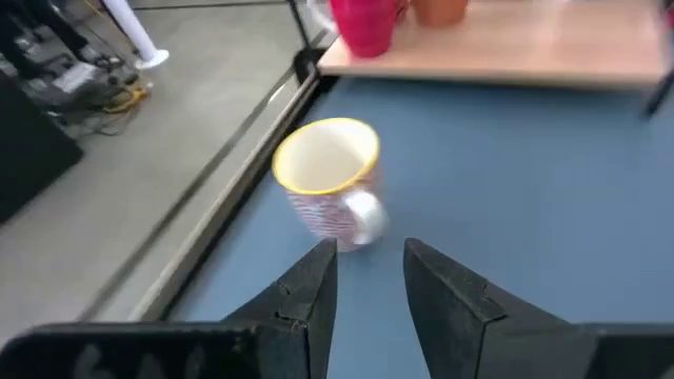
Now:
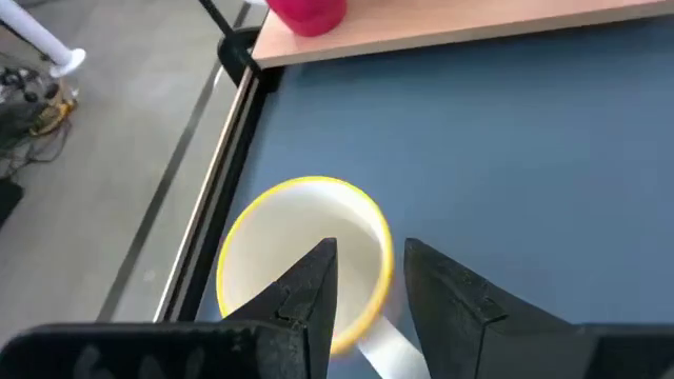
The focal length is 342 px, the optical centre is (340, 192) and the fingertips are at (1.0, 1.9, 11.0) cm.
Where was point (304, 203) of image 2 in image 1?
[327, 139]
